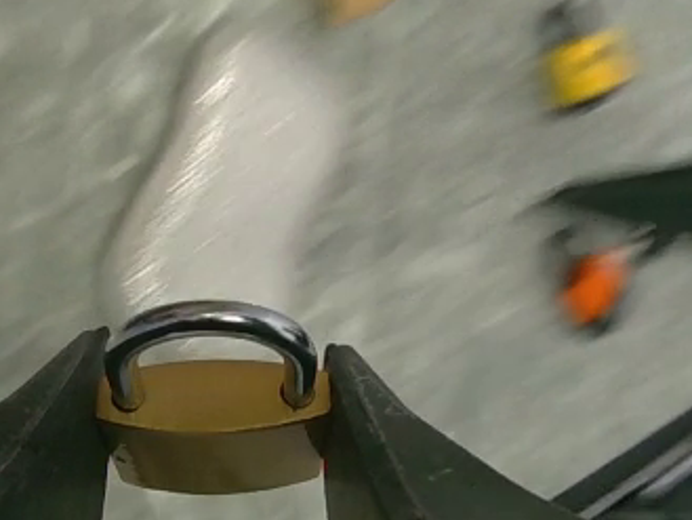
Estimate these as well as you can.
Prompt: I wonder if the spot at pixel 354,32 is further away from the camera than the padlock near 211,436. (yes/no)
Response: yes

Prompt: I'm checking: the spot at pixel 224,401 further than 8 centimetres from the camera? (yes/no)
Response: yes

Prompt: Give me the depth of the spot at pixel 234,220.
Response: I'd estimate 36.0 centimetres.

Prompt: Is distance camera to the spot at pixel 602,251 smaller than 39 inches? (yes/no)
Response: yes

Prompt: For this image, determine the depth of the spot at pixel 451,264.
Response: About 47.6 centimetres.

